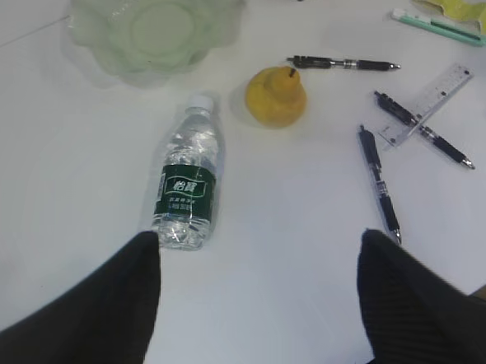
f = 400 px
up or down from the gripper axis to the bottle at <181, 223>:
down
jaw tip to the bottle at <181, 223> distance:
304 mm
